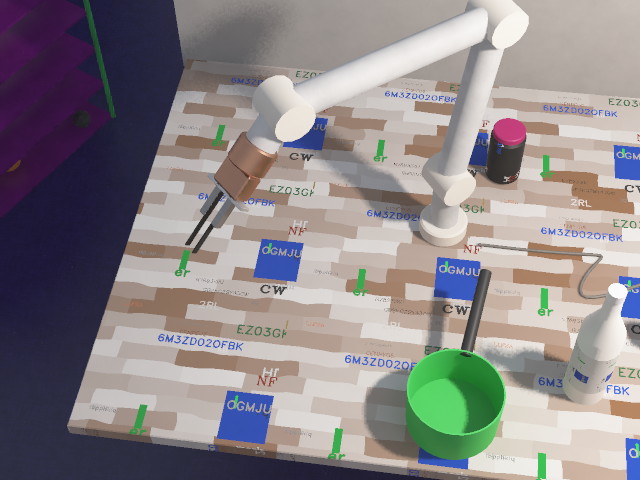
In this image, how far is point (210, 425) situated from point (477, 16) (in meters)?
0.85

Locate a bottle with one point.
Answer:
[596,350]

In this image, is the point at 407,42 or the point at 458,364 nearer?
the point at 407,42

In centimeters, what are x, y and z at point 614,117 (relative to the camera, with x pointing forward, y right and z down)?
(234.1, 65.6, -27.3)

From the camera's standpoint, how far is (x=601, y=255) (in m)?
2.09

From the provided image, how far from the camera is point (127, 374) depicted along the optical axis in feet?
6.39

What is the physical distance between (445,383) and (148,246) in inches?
26.15

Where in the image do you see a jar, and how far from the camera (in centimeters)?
[505, 151], 213.8 centimeters

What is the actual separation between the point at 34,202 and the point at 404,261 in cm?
155.7

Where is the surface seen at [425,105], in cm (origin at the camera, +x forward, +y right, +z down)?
(237.3, 23.8, -30.4)

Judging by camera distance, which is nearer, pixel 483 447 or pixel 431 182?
pixel 483 447

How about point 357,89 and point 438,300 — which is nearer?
point 357,89

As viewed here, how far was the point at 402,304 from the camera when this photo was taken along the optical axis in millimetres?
2036

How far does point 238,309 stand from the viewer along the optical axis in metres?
2.03

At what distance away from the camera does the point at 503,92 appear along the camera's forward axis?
7.860 feet

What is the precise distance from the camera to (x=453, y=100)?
2.38m

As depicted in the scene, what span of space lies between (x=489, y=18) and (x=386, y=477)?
134.6 cm

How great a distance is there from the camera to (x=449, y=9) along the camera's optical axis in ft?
7.41

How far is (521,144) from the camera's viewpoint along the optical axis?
2.13 m
